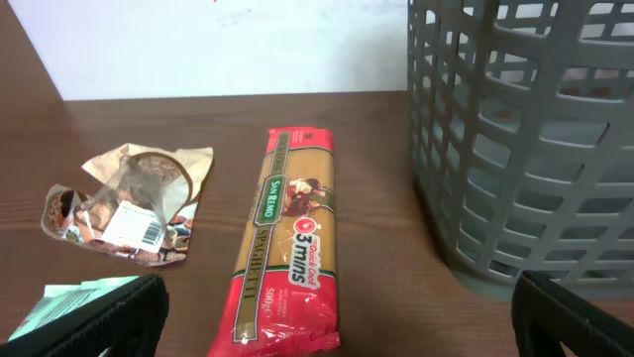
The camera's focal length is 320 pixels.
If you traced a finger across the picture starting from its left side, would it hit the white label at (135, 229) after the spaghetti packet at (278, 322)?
No.
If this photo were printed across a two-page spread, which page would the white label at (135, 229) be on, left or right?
Left.
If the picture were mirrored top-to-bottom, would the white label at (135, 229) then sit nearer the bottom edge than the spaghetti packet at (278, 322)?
Yes.
